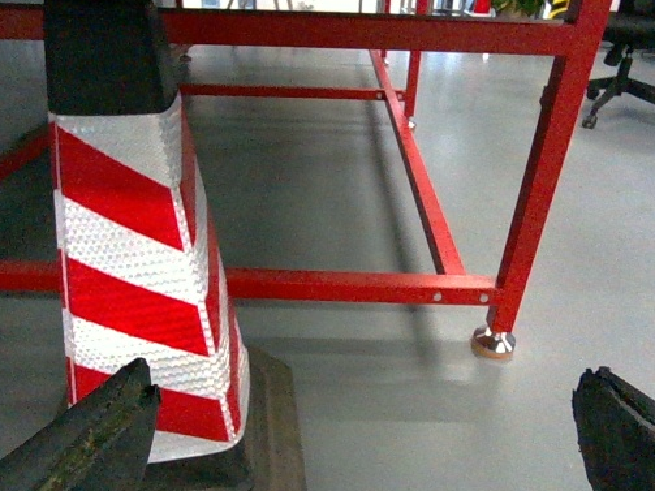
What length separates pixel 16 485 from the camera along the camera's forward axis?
0.214ft

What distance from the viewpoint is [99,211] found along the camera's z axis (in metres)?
0.489

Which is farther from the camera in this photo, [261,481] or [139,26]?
[261,481]

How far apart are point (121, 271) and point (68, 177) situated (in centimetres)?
10.2

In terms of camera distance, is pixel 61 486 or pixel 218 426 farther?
pixel 218 426

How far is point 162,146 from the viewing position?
0.478 m

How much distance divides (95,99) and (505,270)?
0.662 meters

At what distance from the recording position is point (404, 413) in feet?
2.677

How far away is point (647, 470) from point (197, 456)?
62.2cm

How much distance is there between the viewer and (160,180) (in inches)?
19.21

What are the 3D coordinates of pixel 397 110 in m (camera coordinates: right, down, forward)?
(0.238, -0.461, 1.788)

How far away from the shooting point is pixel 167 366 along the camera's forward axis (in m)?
0.565

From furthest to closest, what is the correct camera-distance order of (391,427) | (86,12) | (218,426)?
(391,427) > (218,426) > (86,12)

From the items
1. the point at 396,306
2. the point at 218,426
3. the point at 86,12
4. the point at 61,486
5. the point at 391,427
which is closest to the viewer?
the point at 61,486

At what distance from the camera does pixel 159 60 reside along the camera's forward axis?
18.39 inches

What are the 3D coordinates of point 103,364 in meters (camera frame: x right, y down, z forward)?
(-0.240, 0.127, 0.551)

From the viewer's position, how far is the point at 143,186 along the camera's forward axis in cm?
48.7

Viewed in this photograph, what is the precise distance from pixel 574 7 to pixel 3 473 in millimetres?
754

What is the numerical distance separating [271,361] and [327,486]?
236mm

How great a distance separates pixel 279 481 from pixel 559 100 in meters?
0.626

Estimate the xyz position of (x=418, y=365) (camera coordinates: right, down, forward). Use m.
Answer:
(0.159, 0.211, 0.911)

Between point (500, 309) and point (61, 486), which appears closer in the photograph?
point (61, 486)

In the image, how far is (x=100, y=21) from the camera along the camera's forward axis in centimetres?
43.4
